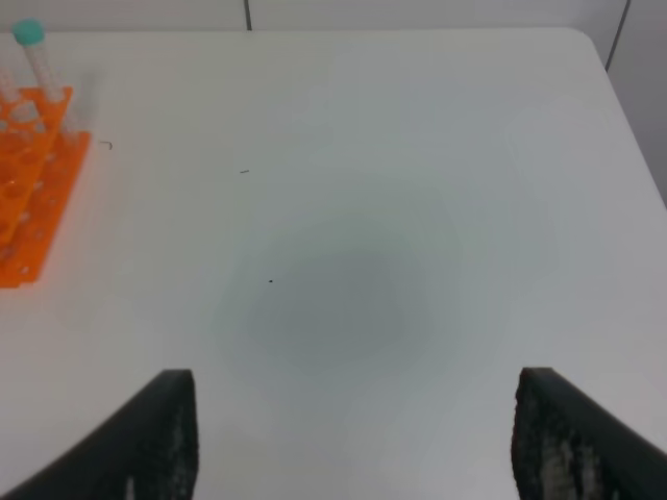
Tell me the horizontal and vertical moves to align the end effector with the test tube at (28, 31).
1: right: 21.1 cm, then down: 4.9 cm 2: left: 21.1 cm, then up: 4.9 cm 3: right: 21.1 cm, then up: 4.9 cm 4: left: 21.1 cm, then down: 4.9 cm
2
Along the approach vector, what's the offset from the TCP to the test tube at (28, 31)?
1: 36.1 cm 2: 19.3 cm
1
